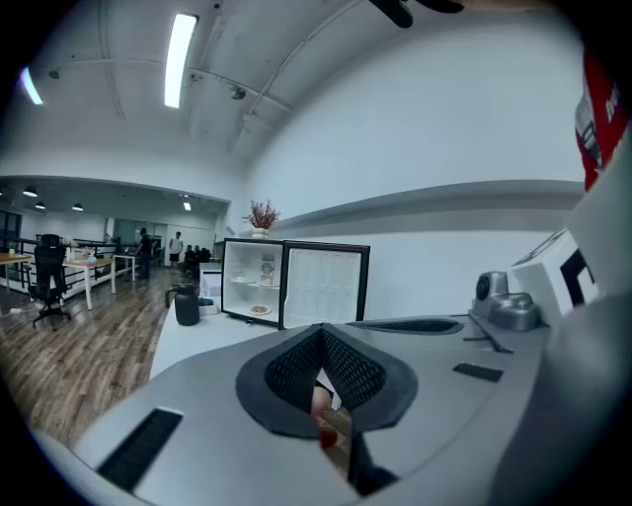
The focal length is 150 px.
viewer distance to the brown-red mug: not in view
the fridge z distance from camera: 33 in
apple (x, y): not found
